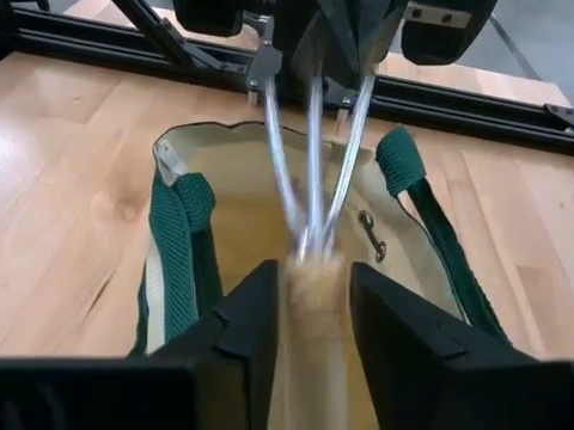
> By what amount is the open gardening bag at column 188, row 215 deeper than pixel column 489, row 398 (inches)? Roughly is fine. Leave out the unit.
4
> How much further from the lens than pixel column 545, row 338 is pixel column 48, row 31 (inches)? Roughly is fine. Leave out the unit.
6
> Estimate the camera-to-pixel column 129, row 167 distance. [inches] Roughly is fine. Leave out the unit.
14
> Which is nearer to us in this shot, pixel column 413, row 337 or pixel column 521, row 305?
pixel column 413, row 337
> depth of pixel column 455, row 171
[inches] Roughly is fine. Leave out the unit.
17
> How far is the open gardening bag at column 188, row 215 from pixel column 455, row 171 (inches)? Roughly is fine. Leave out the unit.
14
